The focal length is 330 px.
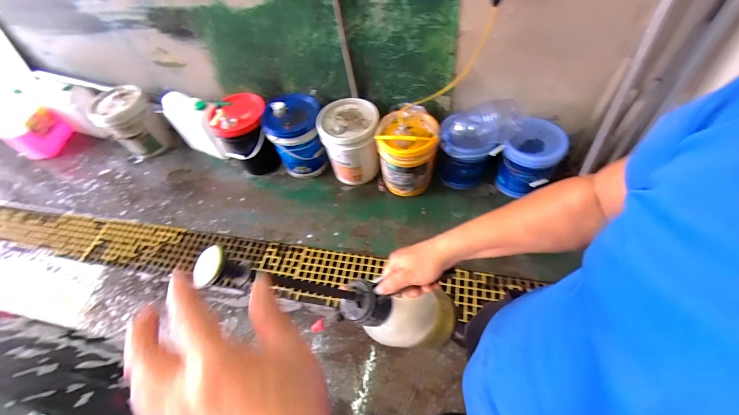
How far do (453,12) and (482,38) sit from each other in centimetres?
17.9

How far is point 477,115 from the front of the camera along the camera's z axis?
152.5 centimetres

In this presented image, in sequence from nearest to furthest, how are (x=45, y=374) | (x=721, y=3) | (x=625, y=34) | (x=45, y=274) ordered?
(x=45, y=374) → (x=721, y=3) → (x=625, y=34) → (x=45, y=274)

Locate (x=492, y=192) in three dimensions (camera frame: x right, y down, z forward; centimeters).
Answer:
(70.6, -8.7, 188.6)

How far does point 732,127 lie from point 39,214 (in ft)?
9.657

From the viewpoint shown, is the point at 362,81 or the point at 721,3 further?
the point at 362,81

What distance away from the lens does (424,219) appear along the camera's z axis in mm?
1805

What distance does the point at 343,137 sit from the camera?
5.340 ft

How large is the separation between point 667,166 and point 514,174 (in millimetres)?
1551

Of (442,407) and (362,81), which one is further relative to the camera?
(362,81)

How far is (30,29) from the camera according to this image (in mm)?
1776

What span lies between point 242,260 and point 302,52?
1.111 metres

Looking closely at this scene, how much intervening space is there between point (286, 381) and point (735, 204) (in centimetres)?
27.2

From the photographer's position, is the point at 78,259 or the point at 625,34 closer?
the point at 625,34

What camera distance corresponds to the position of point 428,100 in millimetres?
1738

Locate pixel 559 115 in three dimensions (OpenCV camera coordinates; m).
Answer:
(0.978, -0.476, 1.690)

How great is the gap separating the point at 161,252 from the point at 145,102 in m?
0.934

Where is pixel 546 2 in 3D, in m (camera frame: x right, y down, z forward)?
(0.685, -0.794, 1.269)

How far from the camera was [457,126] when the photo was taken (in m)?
1.549

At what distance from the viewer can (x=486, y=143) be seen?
1.582 metres

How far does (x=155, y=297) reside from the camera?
5.275 ft

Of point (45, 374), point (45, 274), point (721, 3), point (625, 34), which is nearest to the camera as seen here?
point (45, 374)

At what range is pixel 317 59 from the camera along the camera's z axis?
1689 millimetres
